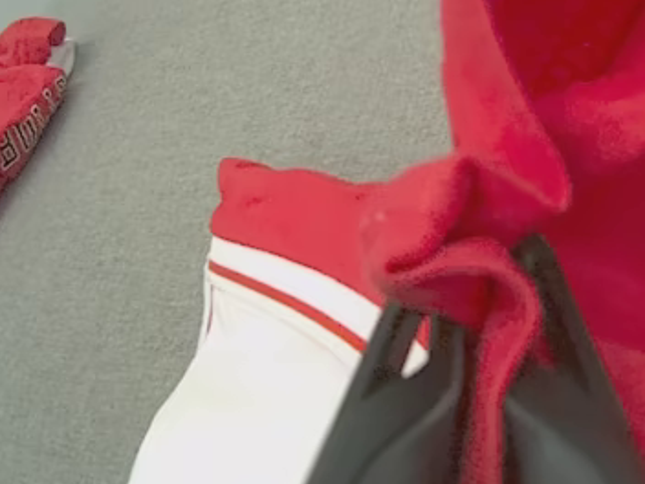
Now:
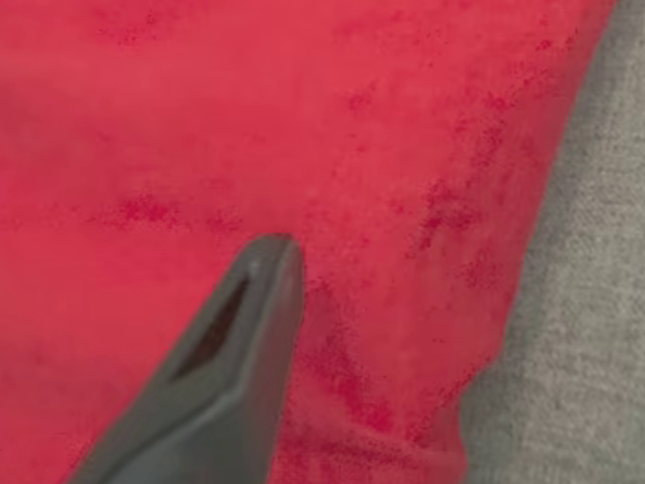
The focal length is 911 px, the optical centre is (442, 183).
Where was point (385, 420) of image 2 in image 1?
out of view
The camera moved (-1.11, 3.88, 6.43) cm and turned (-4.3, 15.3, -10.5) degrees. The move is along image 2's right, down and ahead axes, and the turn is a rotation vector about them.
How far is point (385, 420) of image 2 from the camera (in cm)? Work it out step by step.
Match in image 1: out of view, so can't triangulate
Depth by eye ~ 11.8 cm
